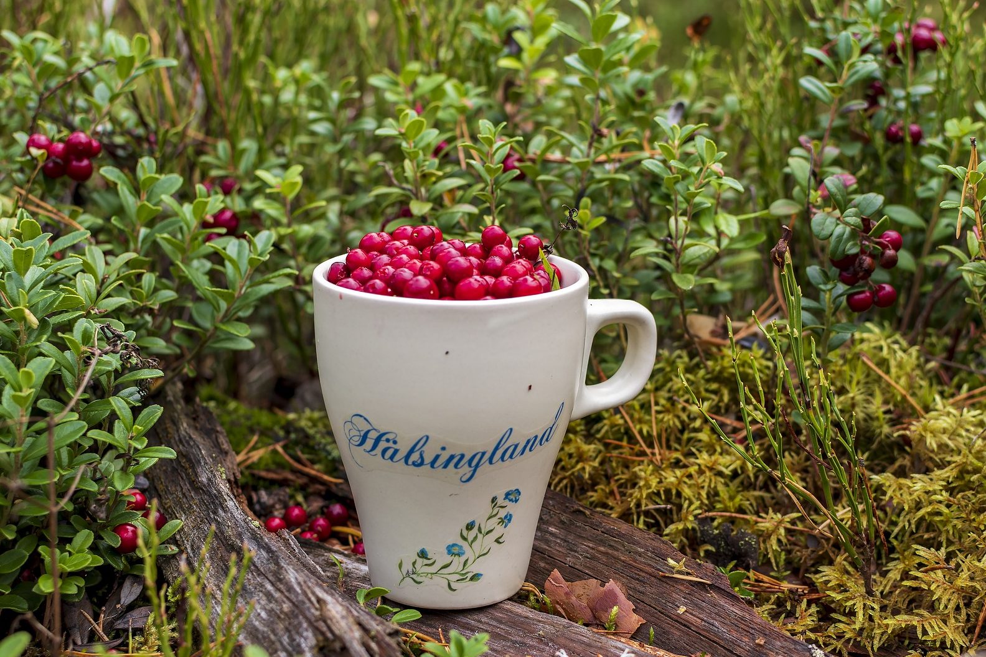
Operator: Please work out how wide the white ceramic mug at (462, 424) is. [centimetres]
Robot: 8.0 centimetres.
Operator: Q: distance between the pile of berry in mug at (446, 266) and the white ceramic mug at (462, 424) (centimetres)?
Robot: 4.7 centimetres.
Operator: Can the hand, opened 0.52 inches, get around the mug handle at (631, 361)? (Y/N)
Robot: N.
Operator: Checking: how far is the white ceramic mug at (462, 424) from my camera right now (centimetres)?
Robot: 36.9 centimetres.
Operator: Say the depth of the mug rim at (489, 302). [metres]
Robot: 0.358 metres.
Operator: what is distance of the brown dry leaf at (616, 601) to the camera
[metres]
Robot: 0.404 metres.
